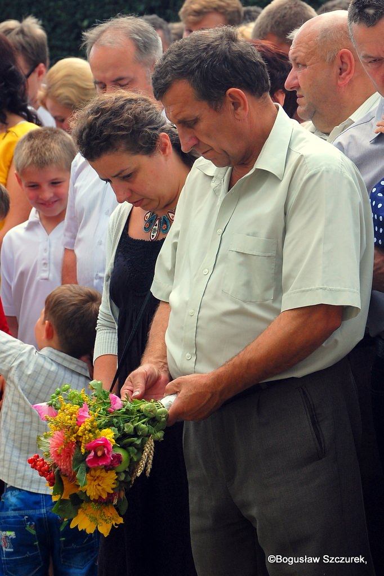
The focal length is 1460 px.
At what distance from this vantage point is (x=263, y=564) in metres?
4.90

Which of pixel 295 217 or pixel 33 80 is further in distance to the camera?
pixel 33 80

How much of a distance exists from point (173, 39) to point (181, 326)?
8.67 m

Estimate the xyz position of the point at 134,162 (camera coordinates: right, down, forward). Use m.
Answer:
(-0.22, -0.49, 5.64)

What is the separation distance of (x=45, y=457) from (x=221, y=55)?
1399mm

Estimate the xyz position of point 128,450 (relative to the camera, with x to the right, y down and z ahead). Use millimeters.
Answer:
(-198, 504, 4512)

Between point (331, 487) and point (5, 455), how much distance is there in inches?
85.4

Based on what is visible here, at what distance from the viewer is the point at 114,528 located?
595 centimetres

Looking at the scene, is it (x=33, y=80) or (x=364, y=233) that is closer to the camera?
(x=364, y=233)

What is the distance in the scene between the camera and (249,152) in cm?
477

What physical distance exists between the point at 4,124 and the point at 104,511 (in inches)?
200

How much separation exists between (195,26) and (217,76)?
655cm

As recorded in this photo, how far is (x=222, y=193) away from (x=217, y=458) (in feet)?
2.88

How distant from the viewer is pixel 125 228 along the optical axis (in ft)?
20.3

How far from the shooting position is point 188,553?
583cm

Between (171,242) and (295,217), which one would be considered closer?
(295,217)

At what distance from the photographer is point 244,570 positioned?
487cm

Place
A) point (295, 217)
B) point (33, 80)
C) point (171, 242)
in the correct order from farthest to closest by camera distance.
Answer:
point (33, 80), point (171, 242), point (295, 217)

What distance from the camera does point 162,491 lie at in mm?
5848

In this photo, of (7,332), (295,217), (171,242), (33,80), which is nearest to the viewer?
(295,217)

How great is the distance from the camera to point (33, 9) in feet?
67.2

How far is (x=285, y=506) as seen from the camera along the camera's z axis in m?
4.42

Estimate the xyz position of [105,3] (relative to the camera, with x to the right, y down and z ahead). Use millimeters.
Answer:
(-1145, -3769, 19325)
